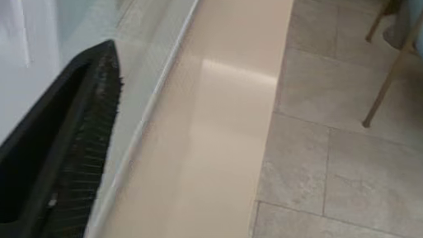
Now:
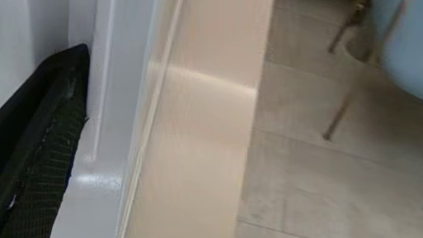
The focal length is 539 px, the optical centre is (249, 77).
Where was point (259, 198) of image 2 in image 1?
[299, 184]
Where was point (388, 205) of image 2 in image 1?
out of view
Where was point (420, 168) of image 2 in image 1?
out of view
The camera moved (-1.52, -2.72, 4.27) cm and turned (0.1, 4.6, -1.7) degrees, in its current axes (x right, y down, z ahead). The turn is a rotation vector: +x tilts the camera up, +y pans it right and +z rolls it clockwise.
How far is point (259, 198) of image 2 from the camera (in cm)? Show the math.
Same point in image 1: (299, 184)
Lens distortion: small
Corrected for the turn = (299, 184) rotated by (-0.1, -4.6, 1.7) degrees = (252, 185)
Parallax in y = 185 - 198 = -13 px
Pixels from centre = 185 - 77 = 108 px
Depth = (focal length * move down - pixels from centre * move ahead) / parallax = (539 * (-2.72) - 108 * 4.27) / (-13) = (-1466.08 - 461.16) / (-13) = -1927.24 / (-13) = 148.2 cm
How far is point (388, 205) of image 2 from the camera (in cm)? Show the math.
Same point in image 1: out of view, so can't triangulate
Depth: about 161.1 cm
